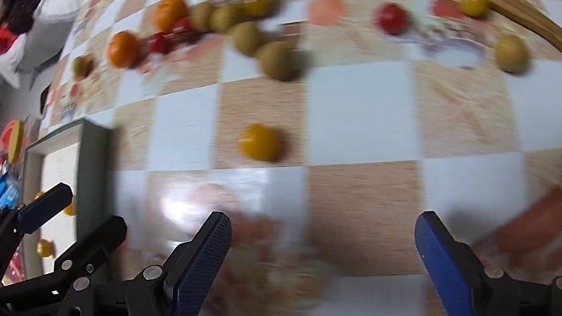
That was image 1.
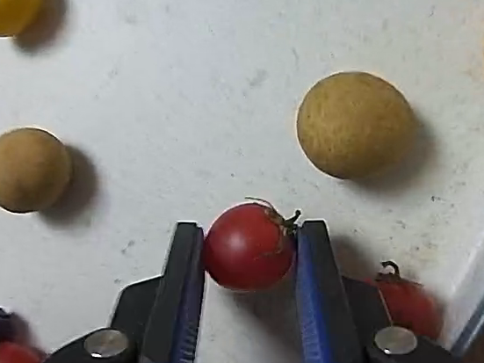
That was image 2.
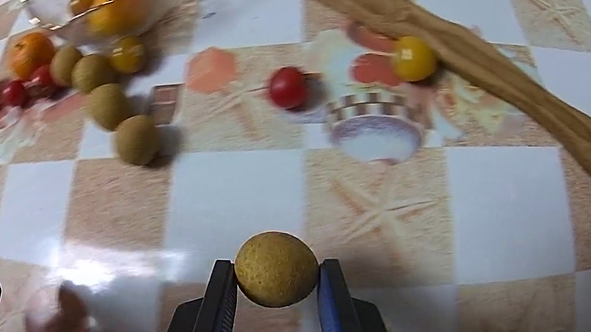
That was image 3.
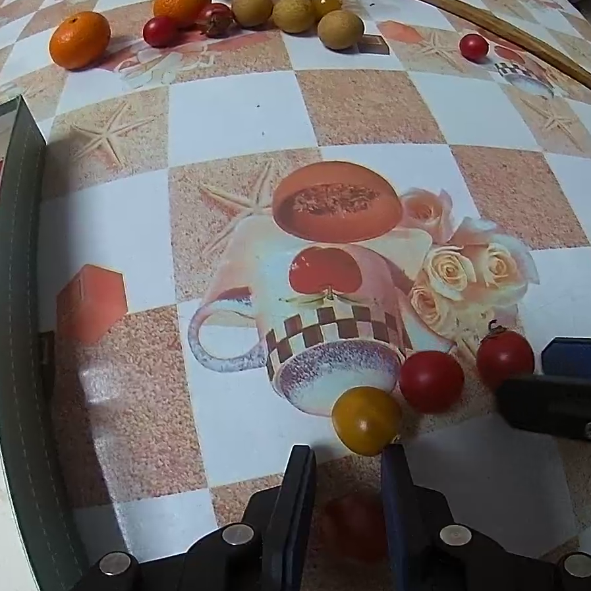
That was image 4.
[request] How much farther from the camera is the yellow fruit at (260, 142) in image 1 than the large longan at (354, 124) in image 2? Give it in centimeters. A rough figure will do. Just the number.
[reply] 4
